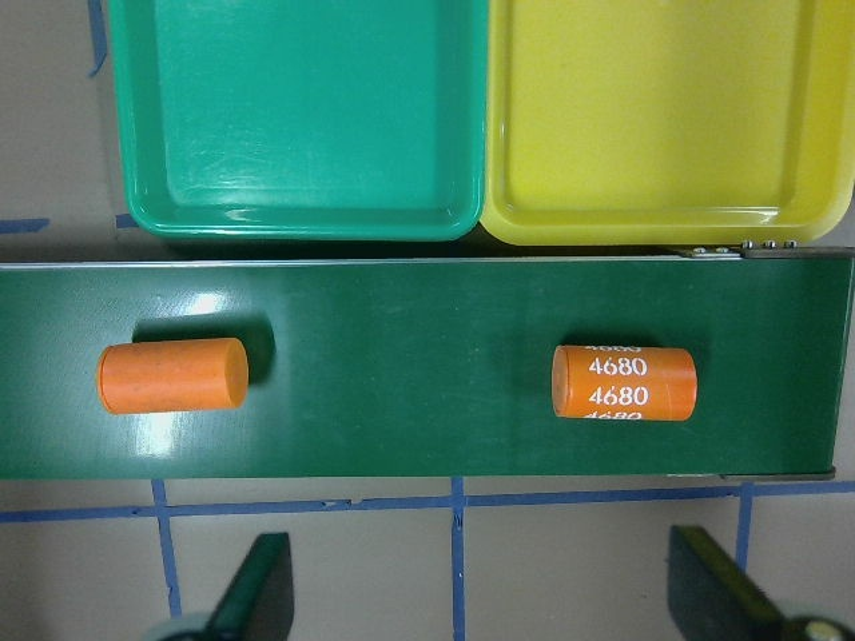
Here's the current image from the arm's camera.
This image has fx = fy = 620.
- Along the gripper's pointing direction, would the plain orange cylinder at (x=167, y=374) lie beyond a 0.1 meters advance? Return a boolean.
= True
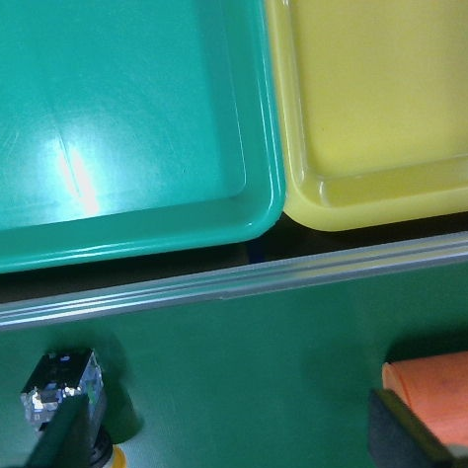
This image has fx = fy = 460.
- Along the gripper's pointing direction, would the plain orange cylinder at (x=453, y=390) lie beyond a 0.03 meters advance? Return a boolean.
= True
